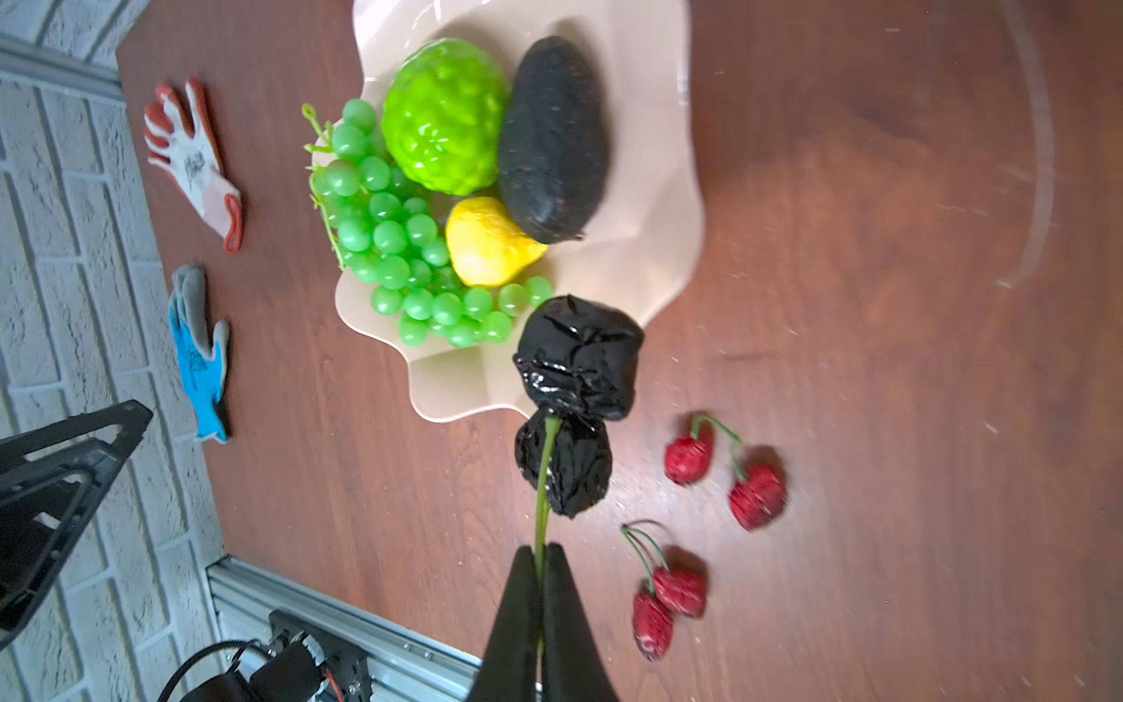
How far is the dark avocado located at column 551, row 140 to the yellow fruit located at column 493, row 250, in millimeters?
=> 66
